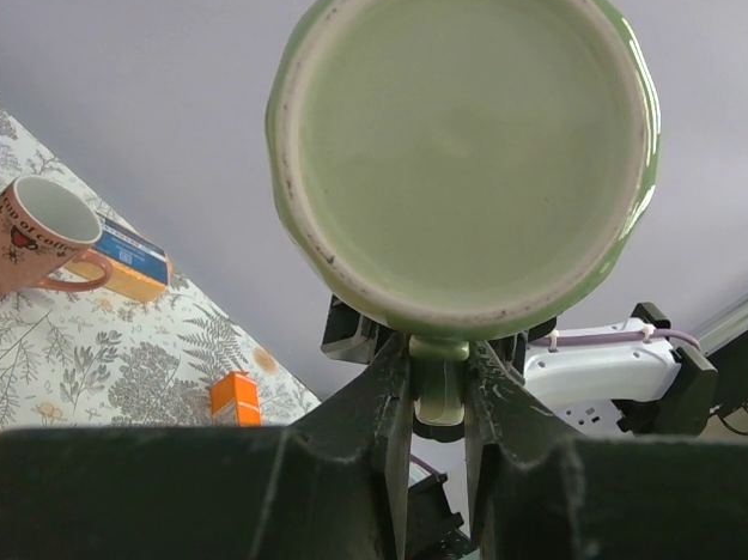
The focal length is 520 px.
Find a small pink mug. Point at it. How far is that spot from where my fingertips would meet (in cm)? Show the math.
Where the fingertips would meet: pixel (436, 343), depth ~ 14.9 cm
Small pink mug: pixel (37, 230), depth ~ 38.2 cm
Ahead = object depth - fingertip depth = 38.2 - 14.9 = 23.3 cm
Right of the fingertips ~ -30.3 cm
Down from the fingertips ~ -5.5 cm
Straight-line distance = sqrt(ahead**2 + right**2 + down**2) = sqrt(23.3**2 + (-30.3)**2 + (-5.5)**2) = 38.6 cm
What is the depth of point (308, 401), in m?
0.09
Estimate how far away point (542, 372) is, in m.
0.41
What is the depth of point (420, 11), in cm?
9.5
